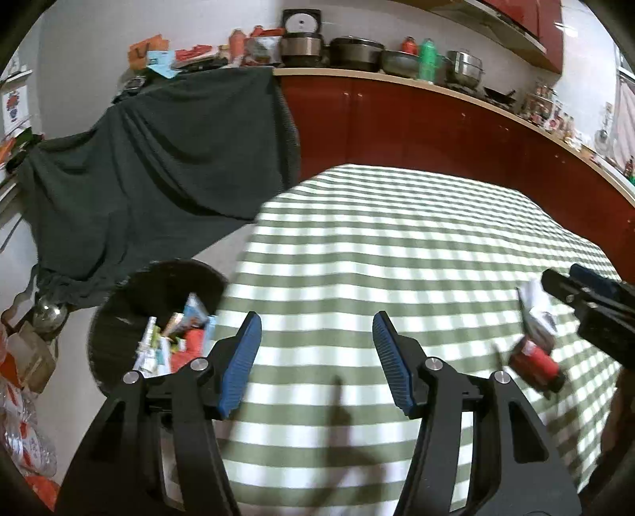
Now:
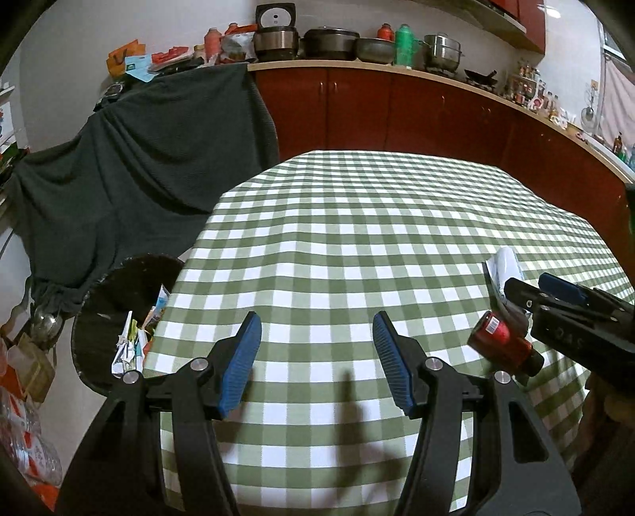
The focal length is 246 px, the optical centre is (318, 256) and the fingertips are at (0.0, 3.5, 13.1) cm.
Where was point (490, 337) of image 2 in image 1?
[525, 359]
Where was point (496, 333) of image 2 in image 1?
[530, 355]
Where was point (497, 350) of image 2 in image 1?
[526, 370]
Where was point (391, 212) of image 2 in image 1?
[420, 235]
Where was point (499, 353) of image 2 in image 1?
[528, 372]
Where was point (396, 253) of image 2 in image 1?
[417, 278]
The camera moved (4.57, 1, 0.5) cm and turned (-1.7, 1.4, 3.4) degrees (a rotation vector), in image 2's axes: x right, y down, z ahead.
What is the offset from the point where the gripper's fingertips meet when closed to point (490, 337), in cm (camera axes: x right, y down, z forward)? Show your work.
In image 1: (525, 359)
Lens distortion: too large to triangulate
Depth ≈ 14.2 cm
Right of the camera ≈ 12.8 cm
Down from the camera ≈ 6.1 cm
Offset = (right, down, depth) - fingertips = (12.8, 6.1, 14.2) - (0.0, 3.5, 13.1) = (12.8, 2.6, 1.1) cm
Between the fingers? no
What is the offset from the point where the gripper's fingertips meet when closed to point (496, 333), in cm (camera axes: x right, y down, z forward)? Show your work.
In image 1: (530, 355)
Lens distortion: too large to triangulate
Depth ≈ 14.0 cm
Right of the camera ≈ 13.2 cm
Down from the camera ≈ 5.7 cm
Offset = (right, down, depth) - fingertips = (13.2, 5.7, 14.0) - (0.0, 3.5, 13.1) = (13.2, 2.2, 0.9) cm
Between the fingers? no
